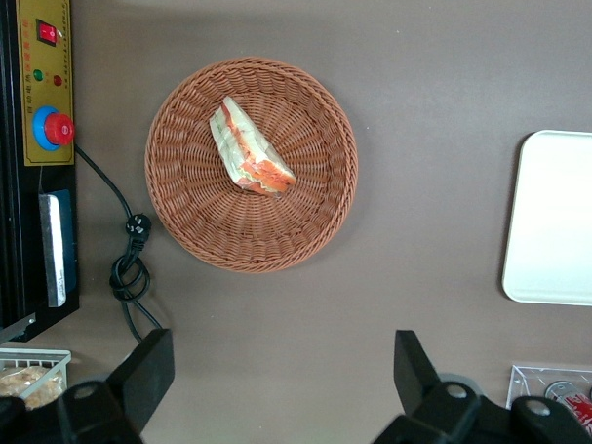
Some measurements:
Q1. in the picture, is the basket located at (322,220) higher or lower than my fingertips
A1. higher

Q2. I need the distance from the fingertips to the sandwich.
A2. about 30.6 cm

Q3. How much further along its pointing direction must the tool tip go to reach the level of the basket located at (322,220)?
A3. about 38.4 cm

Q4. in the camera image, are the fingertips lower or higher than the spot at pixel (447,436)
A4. higher

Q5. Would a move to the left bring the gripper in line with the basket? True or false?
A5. false

